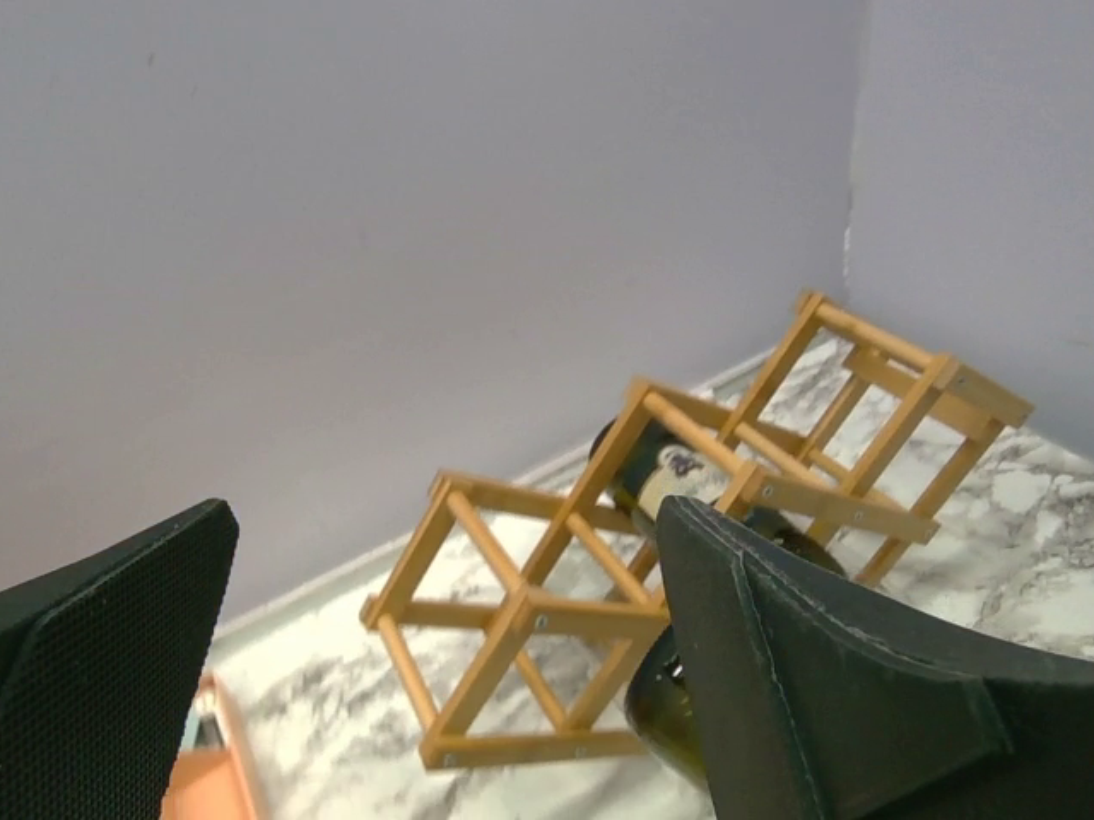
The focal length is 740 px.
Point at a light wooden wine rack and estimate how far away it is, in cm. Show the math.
Location: (797, 482)
Opposite edges: (402, 680), (1000, 386)
Span in the image = √((1000 − 402)² + (680 − 386)²) = 666 px
Actual span ≈ 43.1 cm
Distance = focal length × actual span / span in the image = 740 × 43.1 / 666 = 47.9 cm
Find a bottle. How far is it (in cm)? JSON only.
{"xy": [662, 470], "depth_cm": 51.2}
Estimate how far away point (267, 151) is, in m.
0.537
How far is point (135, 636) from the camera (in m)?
0.105
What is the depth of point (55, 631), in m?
0.085
